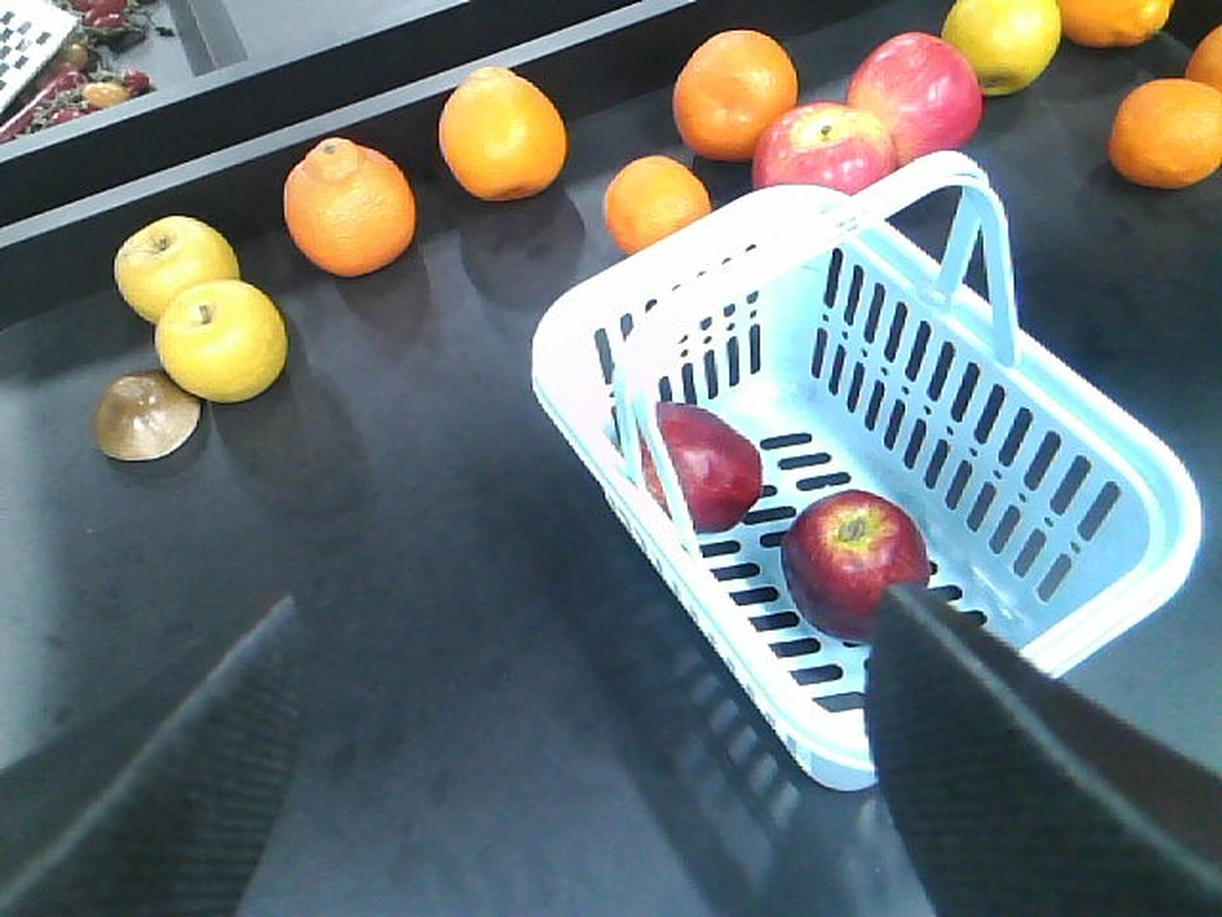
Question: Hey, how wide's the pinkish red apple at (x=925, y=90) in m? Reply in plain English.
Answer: It's about 0.090 meters across.

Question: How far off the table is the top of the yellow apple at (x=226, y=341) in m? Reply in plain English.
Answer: Its top is 0.066 meters up.

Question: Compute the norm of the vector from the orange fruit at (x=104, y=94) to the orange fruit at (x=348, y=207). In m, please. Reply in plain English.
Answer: Close to 0.351 meters.

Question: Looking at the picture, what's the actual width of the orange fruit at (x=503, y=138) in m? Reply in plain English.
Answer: Best guess: 0.094 meters.

